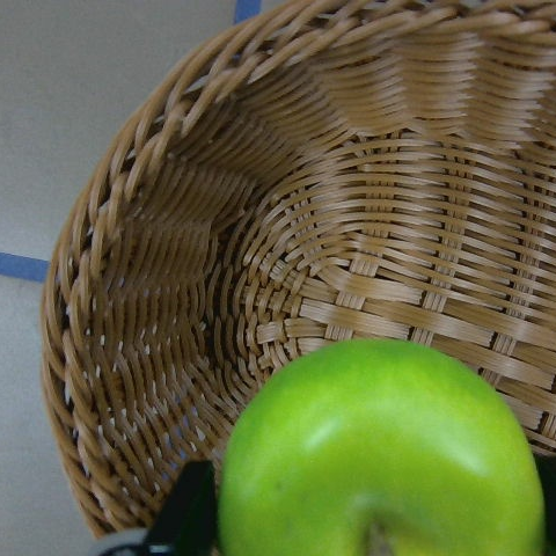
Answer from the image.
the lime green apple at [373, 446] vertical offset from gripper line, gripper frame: 22mm up
